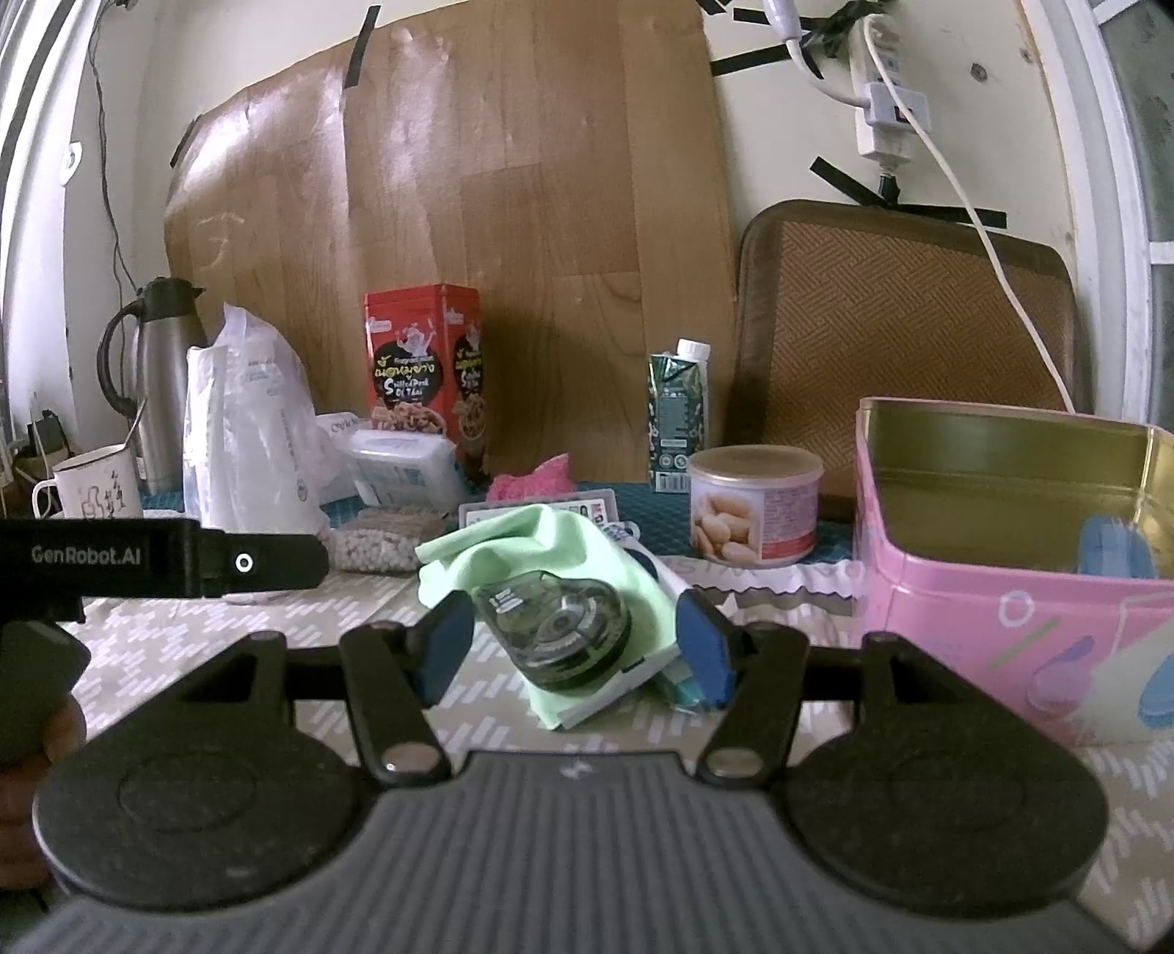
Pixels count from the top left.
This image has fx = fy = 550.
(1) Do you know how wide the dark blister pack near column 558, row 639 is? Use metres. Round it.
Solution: 0.05
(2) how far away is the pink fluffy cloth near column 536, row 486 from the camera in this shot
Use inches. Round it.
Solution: 13
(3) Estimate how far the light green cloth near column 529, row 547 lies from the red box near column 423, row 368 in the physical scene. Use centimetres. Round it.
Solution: 26
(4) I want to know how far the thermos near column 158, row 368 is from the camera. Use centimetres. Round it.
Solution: 51
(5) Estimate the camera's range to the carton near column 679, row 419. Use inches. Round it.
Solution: 18
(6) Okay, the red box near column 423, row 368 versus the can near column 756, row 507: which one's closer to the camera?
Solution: can
